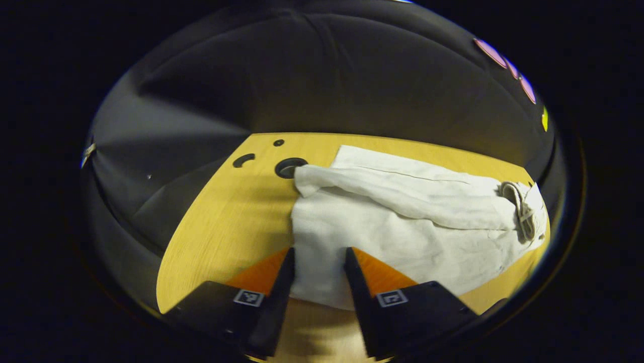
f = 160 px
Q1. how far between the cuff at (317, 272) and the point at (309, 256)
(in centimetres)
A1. It's about 1.7 cm.

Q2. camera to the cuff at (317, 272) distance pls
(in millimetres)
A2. It's roughly 108 mm from the lens.

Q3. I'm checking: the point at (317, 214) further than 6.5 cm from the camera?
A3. yes

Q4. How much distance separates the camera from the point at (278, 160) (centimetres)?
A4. Its depth is about 22.8 cm.

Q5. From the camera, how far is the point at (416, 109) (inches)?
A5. I'd say 8.0 in.

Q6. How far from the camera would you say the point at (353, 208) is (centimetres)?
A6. Approximately 15.5 cm.

